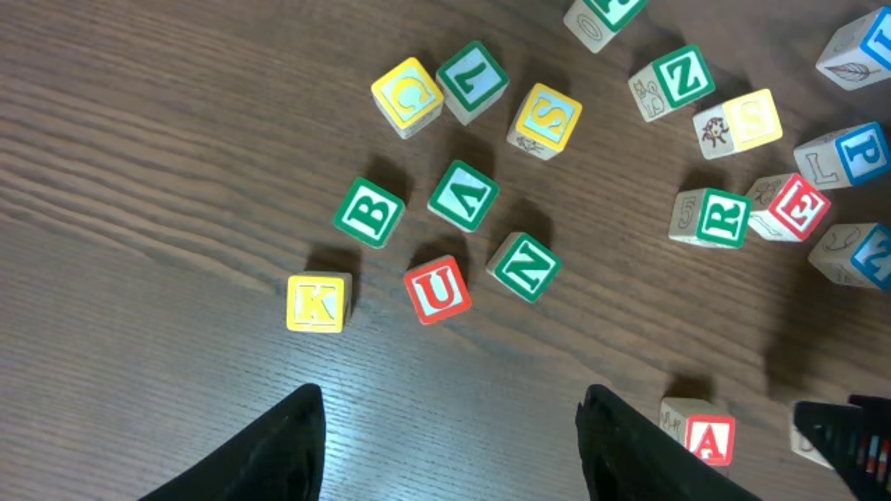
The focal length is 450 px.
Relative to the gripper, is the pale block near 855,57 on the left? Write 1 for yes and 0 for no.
0
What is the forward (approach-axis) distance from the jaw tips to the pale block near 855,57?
~0.221 m
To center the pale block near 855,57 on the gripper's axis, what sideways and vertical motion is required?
0.242 m to the right, 0.058 m up
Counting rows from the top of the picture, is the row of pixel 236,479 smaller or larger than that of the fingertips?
larger
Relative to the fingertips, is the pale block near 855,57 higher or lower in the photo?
higher
